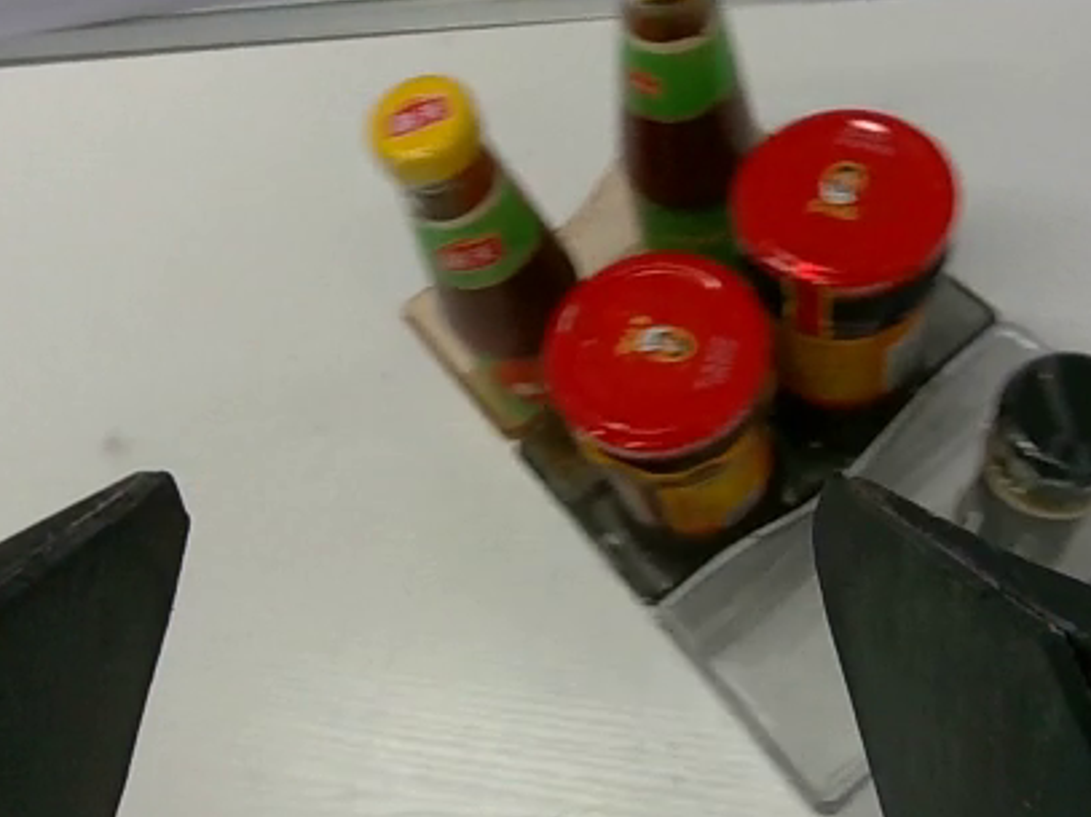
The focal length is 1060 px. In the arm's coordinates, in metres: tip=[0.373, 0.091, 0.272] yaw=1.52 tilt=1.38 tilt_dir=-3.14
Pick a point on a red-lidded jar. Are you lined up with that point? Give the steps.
Red-lidded jar: at (658, 344)
Where the gripper would land if lowered straight down: (697, 767)
Offset right in the image: about 0.012 m (as if seen from straight overhead; perspective puts the point's pixel left of the landing spot)
Offset up in the image: about 0.097 m
Image right, in the arm's axes = (cos(yaw), sin(yaw)) = (cos(1.52), sin(1.52)) = (0.051, 0.999)
Image up, in the arm's axes = (-sin(yaw), cos(yaw)) = (-0.999, 0.051)
Move = offset right * image right + offset up * image up = 0.012 * (0.051, 0.999) + 0.097 * (-0.999, 0.051) = (-0.096, 0.017) m
Goal = tip + move = (0.373, 0.091) + (-0.096, 0.017) = (0.277, 0.108) m
Length of the move = sqrt((-0.096)^2 + 0.017^2) = 0.097 m
Lined up (within 0.02 m)? 0.097 >= 0.02, so no
